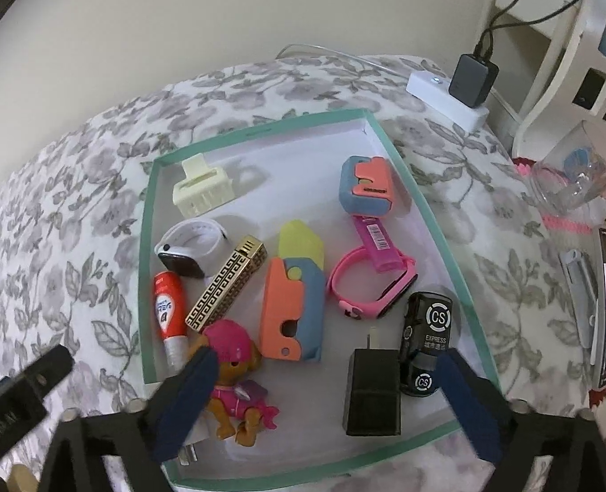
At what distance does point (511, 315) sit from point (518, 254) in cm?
6.2

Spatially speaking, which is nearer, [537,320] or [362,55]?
[537,320]

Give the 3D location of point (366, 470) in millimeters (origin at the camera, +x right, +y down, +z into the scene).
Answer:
(39, 147, 132)

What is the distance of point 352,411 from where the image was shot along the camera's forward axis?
4.81 inches

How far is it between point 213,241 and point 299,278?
0.296 ft

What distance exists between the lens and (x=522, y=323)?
166mm

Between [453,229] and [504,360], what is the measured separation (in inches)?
4.68

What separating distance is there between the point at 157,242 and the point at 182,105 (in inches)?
9.57

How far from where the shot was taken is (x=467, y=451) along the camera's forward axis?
0.126 metres

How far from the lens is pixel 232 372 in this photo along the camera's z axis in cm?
14.5

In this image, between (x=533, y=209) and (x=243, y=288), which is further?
(x=533, y=209)

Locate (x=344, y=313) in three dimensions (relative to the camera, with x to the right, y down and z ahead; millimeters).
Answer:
(28, 46, 182)

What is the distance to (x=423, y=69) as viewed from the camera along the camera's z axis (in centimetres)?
35.7

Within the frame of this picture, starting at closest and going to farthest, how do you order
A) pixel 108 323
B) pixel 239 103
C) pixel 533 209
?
pixel 108 323
pixel 533 209
pixel 239 103

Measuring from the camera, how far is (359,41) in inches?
15.08

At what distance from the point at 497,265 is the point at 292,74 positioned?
362mm

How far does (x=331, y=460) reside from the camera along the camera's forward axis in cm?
13.7

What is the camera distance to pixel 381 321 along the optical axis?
0.585 ft

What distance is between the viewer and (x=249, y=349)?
6.10 inches

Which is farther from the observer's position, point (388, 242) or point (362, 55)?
point (362, 55)

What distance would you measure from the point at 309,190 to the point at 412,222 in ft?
0.301

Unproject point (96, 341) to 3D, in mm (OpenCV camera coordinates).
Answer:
(-192, 81, 188)

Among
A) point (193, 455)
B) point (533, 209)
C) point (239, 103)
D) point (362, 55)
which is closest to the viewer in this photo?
point (193, 455)
